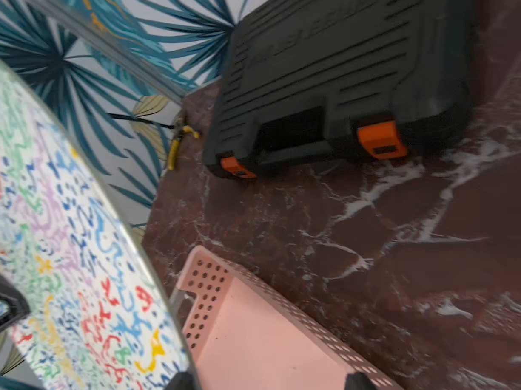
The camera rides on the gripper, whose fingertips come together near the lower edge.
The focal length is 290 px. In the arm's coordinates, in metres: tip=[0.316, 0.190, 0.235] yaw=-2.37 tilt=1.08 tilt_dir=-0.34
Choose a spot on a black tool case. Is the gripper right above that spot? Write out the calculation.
Black tool case: pixel (344, 68)
Spot straight below the gripper: (432, 378)
Gap right in the picture ~ -0.007 m
Gap up in the picture ~ 0.285 m
Picture right, in the arm's axes = (cos(yaw), sin(yaw)) = (cos(-2.37), sin(-2.37)) = (-0.717, -0.697)
Picture up, in the arm's axes = (-sin(yaw), cos(yaw)) = (0.697, -0.717)
Move = gap right * picture right + gap up * picture up = -0.007 * (-0.717, -0.697) + 0.285 * (0.697, -0.717) = (0.204, -0.199) m
New position = tip + move = (0.316, 0.190) + (0.204, -0.199) = (0.520, -0.009) m
Length of the move = sqrt(0.204**2 + (-0.199)**2) = 0.285 m
Lined up (within 0.02 m)? 0.285 >= 0.02, so no
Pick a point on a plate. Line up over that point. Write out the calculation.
Plate: pixel (35, 219)
Spot straight below the gripper: (432, 378)
Gap right in the picture ~ -0.101 m
Gap up in the picture ~ 0.065 m
Picture right, in the arm's axes = (cos(yaw), sin(yaw)) = (cos(-2.37), sin(-2.37)) = (-0.717, -0.697)
Picture up, in the arm's axes = (-sin(yaw), cos(yaw)) = (0.697, -0.717)
Move = gap right * picture right + gap up * picture up = -0.101 * (-0.717, -0.697) + 0.065 * (0.697, -0.717) = (0.118, 0.024) m
New position = tip + move = (0.316, 0.190) + (0.118, 0.024) = (0.434, 0.214) m
Length of the move = sqrt(0.118**2 + 0.024**2) = 0.120 m
Already lined up (within 0.02 m)? 0.120 >= 0.02, so no
